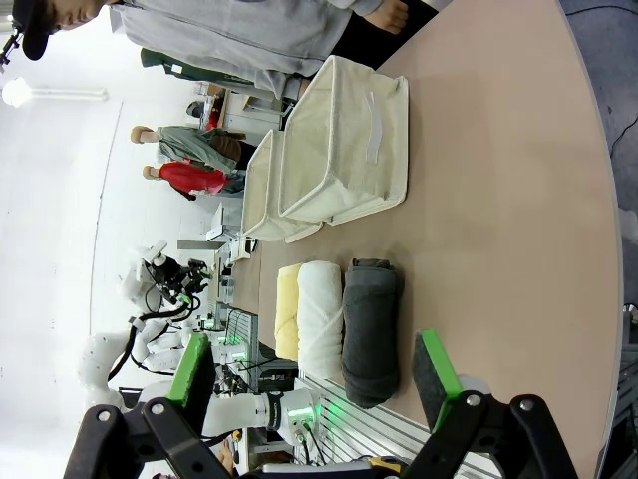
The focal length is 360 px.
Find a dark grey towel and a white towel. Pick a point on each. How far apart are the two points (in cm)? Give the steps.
Dark grey towel: pixel (373, 283), depth ≈ 48.6 cm
White towel: pixel (320, 313), depth ≈ 64.0 cm
Gap in the image plane ≈ 10.0 cm
Depth gap = 64.0 - 48.6 = 15.4 cm
Distance = sqrt(gap in the image plane^2 + depth gap^2) = sqrt(10.0^2 + 15.4^2) = 18.4 cm
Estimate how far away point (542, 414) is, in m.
0.09
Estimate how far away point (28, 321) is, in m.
4.03
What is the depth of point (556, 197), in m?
0.29
